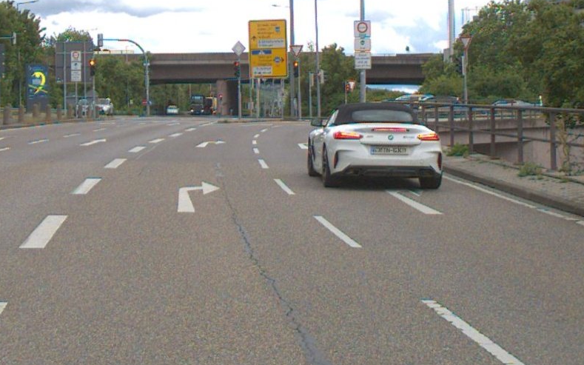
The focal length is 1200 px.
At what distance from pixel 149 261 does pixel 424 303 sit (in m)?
2.93

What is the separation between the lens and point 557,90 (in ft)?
73.9

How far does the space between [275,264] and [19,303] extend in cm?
281

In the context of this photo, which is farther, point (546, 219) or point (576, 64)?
point (576, 64)

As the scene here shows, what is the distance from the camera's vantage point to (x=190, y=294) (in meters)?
9.10

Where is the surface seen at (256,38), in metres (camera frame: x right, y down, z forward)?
(-2.07, -8.07, 69.74)

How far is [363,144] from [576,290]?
8720mm

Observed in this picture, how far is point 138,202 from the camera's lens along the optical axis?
1617cm

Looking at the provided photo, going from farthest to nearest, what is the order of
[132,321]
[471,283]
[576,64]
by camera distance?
1. [576,64]
2. [471,283]
3. [132,321]

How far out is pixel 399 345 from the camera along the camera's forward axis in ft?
24.3

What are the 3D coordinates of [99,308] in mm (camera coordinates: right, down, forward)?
(-1337, 830, 8332)

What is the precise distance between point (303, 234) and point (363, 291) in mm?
3768

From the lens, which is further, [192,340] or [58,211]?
[58,211]

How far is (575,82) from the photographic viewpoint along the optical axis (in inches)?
895

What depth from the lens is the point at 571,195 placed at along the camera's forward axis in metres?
16.7

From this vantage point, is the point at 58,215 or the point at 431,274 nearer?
the point at 431,274

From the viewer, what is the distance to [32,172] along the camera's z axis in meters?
21.7

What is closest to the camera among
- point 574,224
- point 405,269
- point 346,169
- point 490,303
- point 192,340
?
point 192,340

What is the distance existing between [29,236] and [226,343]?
18.6 feet

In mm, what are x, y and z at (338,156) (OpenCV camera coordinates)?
(695, -373, 18116)

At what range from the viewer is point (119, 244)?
11.9 metres

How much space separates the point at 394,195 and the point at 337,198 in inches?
43.5

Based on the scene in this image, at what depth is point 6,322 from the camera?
25.7ft
